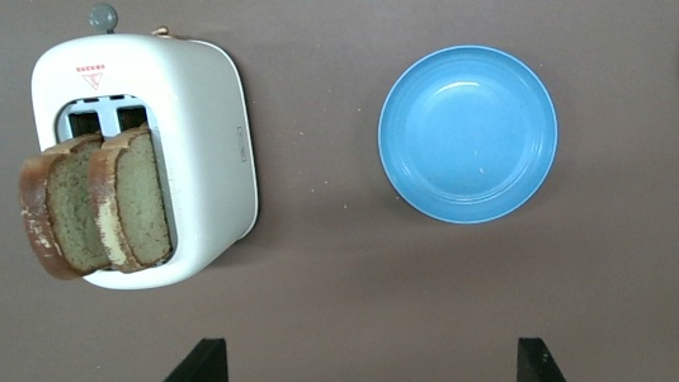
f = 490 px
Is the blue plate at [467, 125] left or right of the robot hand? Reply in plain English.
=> Pretty sure it's right.
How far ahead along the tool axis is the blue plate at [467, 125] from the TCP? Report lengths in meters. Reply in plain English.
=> Around 0.40m forward.
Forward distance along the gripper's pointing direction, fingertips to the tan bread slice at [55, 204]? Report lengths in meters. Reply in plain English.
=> 0.19m or so.
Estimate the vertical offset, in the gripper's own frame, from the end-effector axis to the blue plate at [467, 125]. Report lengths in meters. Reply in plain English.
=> You'd move 0.07m up.
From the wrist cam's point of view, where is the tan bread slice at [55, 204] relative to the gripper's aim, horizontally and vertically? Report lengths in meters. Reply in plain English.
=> Move the gripper 0.24m left and 0.01m up.
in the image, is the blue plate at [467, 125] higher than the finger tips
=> Yes.
